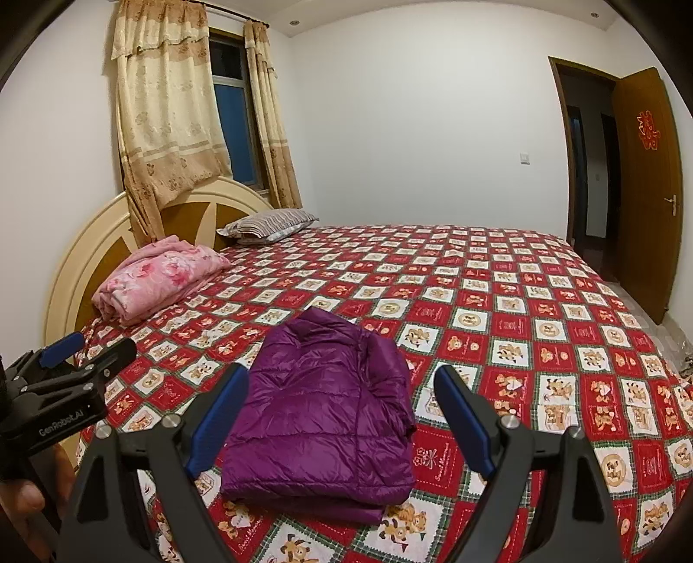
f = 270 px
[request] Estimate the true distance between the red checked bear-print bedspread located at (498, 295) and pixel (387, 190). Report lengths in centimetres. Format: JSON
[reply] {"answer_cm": 181.4}
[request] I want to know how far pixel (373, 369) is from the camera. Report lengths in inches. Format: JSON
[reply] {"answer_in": 13.7}
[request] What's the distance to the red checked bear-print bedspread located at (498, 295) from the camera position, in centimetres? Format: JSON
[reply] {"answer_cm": 59.1}
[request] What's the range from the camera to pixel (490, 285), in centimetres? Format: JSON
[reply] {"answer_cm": 65.1}
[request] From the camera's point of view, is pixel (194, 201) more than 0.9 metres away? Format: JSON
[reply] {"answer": true}
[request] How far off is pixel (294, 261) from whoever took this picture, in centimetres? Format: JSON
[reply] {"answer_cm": 107.2}
